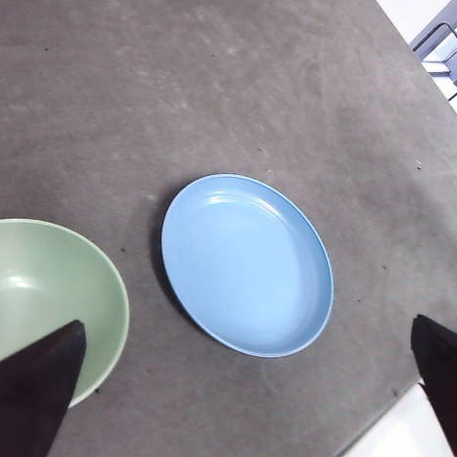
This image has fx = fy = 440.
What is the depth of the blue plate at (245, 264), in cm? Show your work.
Physical span ≈ 20.0 cm
Opposite edges: (176, 194), (318, 337)
Span in the image = √((318 - 176)² + (337 - 194)²) = 202 px
Distance = focal length × physical span / span in the image = 440 × 20.0 / 202 = 43.6 cm
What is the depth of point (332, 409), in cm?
44.0
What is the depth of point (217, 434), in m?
0.369
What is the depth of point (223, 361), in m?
0.403
